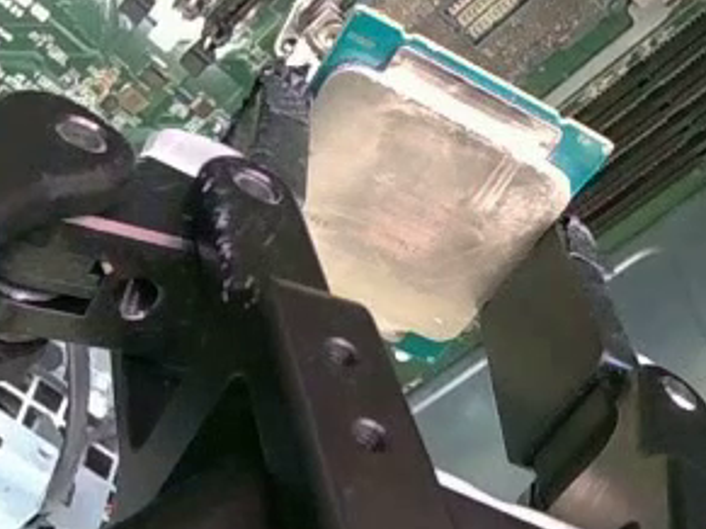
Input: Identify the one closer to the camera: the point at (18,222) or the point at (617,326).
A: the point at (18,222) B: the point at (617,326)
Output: A
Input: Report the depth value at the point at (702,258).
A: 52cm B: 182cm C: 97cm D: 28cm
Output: D
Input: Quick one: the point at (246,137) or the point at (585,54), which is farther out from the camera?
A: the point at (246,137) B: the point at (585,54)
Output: B
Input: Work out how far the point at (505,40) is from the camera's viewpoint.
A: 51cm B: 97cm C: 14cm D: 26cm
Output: D
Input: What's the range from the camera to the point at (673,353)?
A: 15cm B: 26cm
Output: B
